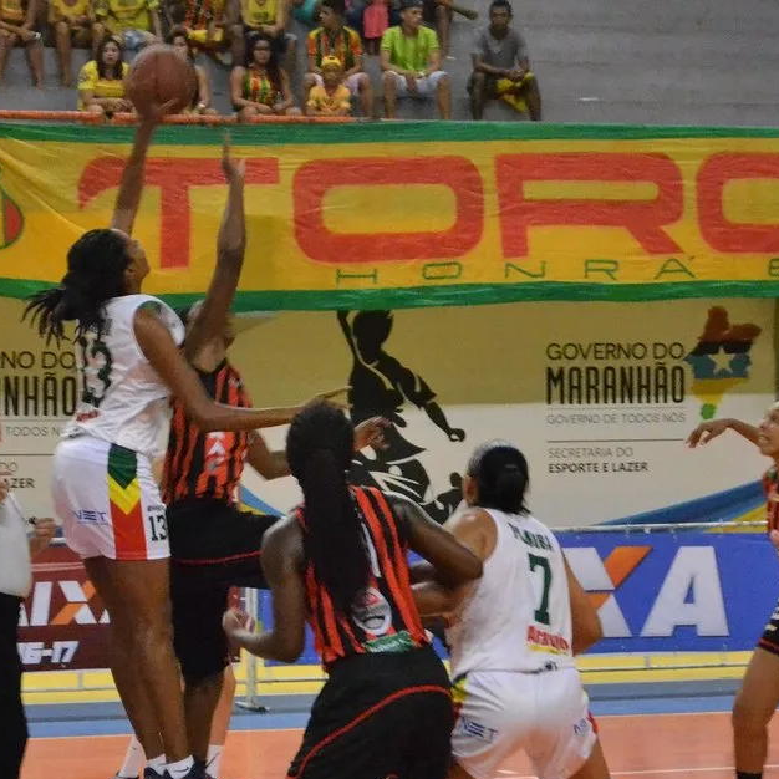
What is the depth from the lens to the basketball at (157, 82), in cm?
776.2
